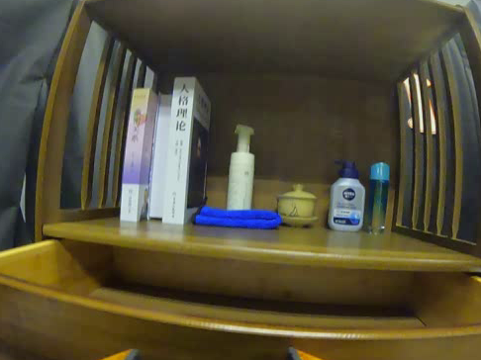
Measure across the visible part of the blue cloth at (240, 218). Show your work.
Physical span ≈ 13.3 cm
Edges: (195, 216), (280, 220)
Apparent span = sqrt((280 - 195)^2 + (220 - 216)^2) = 85 px
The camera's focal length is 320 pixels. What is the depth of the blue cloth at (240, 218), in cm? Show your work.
Distance = focal length * physical span / apparent span = 320 * 13.3 / 85 = 50.1 cm
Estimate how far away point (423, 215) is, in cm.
48.4
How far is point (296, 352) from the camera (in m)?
0.14
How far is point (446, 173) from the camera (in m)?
0.39
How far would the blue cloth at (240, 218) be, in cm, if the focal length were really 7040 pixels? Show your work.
Distance = focal length * physical span / apparent span = 7040 * 13.3 / 85 = 1101.6 cm
